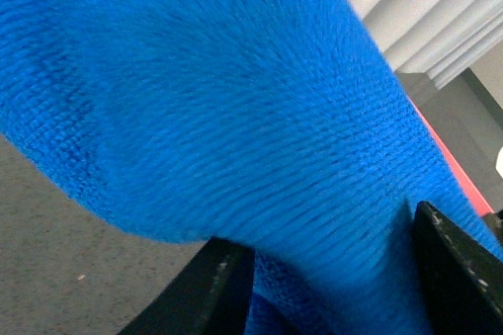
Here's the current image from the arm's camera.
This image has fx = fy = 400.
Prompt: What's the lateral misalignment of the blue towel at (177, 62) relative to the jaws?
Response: left: 1.4 inches

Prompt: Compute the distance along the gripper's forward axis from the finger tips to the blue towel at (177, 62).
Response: 0.2 inches

